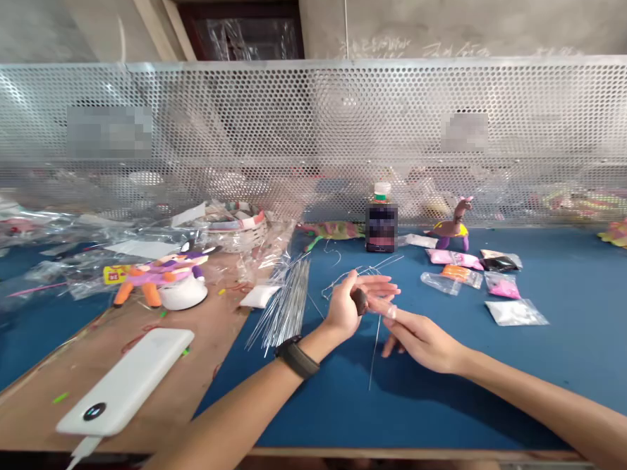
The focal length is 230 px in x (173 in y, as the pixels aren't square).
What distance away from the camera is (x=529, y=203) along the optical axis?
0.681m

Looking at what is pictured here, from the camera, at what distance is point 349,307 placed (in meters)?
0.317

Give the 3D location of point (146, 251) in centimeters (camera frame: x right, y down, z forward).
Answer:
(-35.3, 5.0, 57.4)

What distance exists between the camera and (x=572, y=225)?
0.594 metres

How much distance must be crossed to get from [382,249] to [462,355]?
36.1 centimetres

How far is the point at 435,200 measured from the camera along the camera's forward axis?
0.735 metres

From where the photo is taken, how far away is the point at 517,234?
59.1cm

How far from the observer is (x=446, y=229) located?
0.536m

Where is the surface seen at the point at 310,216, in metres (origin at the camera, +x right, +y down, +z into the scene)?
(-0.005, -0.079, 0.763)

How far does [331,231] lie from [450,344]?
16.50 inches

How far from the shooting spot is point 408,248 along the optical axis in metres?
0.570

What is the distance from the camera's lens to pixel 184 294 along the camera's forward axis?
0.472 m

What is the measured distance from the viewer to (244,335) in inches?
16.25

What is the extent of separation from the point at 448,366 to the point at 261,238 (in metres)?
0.554

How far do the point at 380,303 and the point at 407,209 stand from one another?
516 mm

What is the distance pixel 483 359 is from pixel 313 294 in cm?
30.7

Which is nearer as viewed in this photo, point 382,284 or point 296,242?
point 382,284

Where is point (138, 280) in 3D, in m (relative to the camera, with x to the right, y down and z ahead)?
(-0.286, 0.101, 0.444)

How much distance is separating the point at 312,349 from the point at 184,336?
0.748 feet
